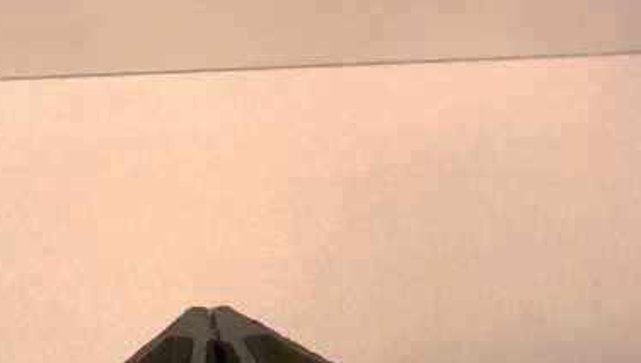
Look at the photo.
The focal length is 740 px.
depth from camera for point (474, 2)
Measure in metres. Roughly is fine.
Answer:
0.68 m, roughly.
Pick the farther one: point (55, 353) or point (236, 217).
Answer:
That's point (236, 217).
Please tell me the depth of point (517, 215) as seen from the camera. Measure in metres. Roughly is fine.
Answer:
Roughly 0.62 m from the viewpoint.
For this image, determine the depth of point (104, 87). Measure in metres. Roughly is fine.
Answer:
Point (104, 87) sits about 0.62 m away.
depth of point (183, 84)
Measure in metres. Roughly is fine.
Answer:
Approximately 0.64 m.
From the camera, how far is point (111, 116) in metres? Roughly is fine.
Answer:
Roughly 0.60 m from the viewpoint.
